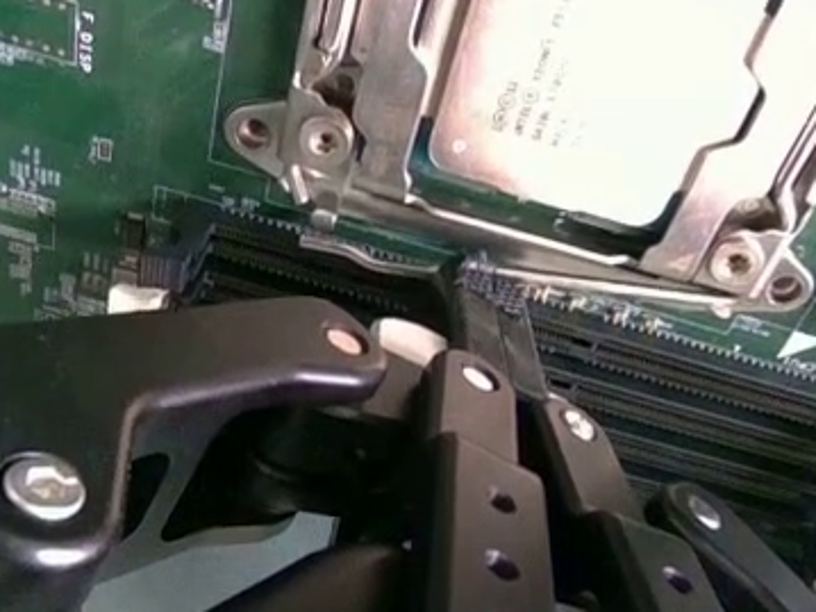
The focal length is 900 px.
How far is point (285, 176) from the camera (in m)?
0.150
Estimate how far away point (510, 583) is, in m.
0.083
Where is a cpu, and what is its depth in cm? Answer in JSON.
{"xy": [598, 53], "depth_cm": 12.7}
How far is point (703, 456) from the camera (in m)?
0.176
